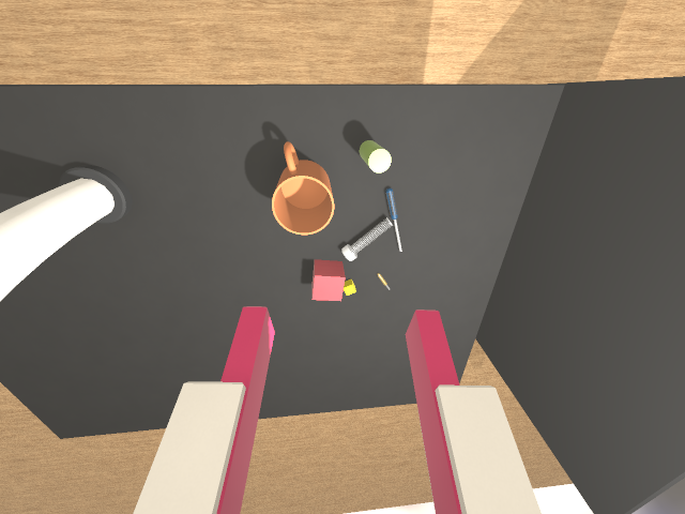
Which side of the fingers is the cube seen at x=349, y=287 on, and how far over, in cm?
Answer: Right: 1.4 centimeters
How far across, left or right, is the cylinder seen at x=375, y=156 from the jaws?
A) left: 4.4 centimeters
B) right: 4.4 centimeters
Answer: B) right: 4.4 centimeters
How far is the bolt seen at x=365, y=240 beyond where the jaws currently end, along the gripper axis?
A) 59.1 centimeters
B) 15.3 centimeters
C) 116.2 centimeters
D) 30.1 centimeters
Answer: D) 30.1 centimeters
